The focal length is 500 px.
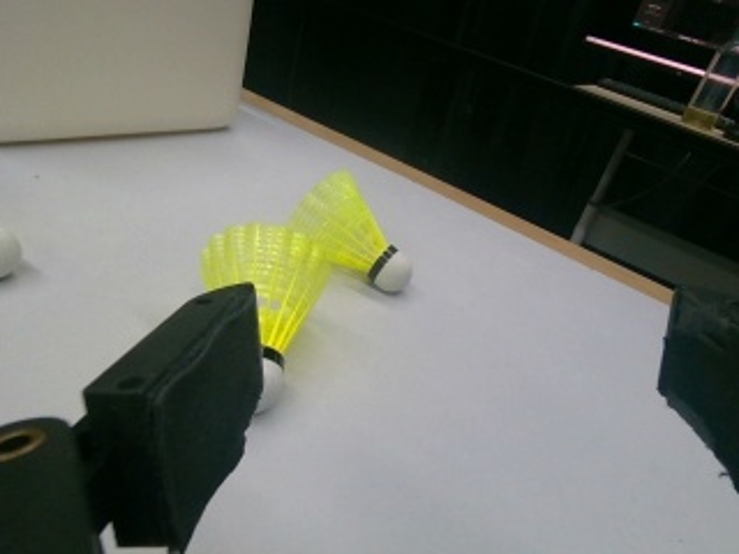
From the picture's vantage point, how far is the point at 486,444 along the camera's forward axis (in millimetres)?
234

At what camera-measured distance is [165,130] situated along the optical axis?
46.4cm

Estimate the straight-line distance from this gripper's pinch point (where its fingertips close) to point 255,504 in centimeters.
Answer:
12.4

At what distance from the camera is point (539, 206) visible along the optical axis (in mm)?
1692

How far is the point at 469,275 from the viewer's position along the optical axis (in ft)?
1.237

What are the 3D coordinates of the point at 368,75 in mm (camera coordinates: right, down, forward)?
(0, -659, 1640)

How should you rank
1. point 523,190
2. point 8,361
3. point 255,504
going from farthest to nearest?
point 523,190
point 8,361
point 255,504

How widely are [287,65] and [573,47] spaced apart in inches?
37.63

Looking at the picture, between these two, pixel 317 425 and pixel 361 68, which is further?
pixel 361 68

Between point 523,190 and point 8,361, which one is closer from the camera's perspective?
point 8,361

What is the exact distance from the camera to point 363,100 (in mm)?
1686

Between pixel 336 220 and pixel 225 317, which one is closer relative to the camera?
pixel 225 317

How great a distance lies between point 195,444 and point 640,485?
23.5 centimetres

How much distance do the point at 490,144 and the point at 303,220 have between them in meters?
1.489

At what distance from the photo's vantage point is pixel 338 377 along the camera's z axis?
25.3 cm

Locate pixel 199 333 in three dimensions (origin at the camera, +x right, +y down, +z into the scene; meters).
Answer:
(-0.025, 0.008, 0.078)

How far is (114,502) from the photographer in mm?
67

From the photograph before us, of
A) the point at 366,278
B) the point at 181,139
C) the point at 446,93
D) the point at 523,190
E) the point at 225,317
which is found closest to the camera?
the point at 225,317

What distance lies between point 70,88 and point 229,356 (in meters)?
0.390

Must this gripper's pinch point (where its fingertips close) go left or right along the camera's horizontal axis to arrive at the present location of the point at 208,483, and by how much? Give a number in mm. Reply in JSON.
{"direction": "left", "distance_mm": 43}

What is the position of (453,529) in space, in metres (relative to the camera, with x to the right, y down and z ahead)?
(0.033, 0.099, 0.193)

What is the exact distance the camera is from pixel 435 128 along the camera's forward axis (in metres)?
1.612

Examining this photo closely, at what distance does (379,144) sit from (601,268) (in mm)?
1345

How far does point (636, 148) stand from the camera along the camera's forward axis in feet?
4.894

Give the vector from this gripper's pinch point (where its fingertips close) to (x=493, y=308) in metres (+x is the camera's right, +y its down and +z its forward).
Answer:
(0.067, 0.015, 0.233)

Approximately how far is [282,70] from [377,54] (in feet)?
1.267

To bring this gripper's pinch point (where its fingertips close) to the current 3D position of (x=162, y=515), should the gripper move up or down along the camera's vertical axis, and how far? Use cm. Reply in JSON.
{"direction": "down", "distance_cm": 2.4}
